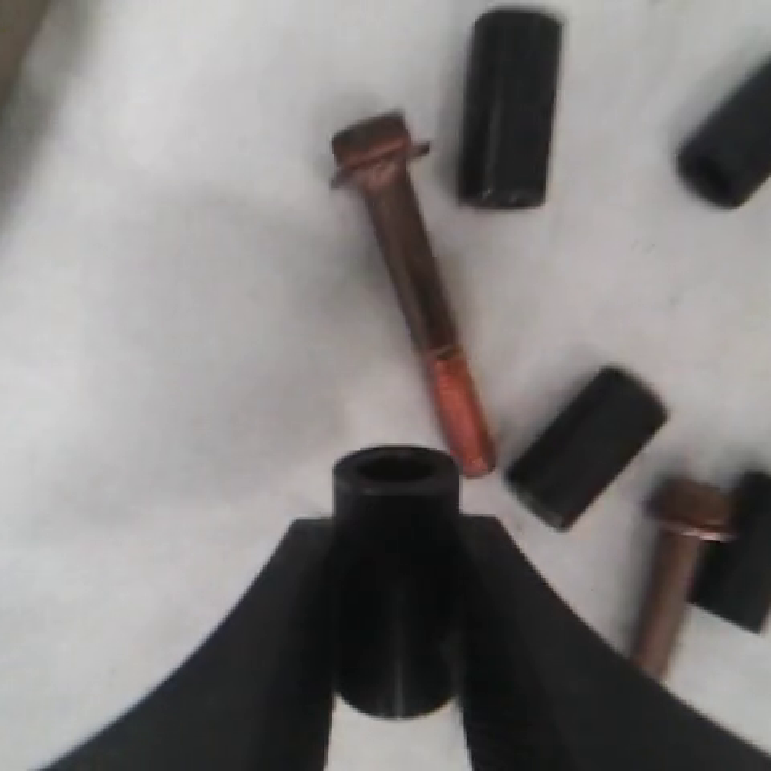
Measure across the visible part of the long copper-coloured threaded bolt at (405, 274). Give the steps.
Physical size ≈ 6.6 cm
Edges: (372, 119), (438, 422)
Size in the image = √((438 - 372)² + (422 - 119)²) = 310 px
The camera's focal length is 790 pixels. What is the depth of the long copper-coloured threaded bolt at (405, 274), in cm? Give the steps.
Distance = focal length × physical size / size in the image = 790 × 6.6 / 310 = 16.8 cm
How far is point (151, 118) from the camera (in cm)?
15.9
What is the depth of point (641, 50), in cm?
17.9
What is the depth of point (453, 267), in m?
0.18
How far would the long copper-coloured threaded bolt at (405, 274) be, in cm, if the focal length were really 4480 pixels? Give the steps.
Distance = focal length × physical size / size in the image = 4480 × 6.6 / 310 = 95.4 cm
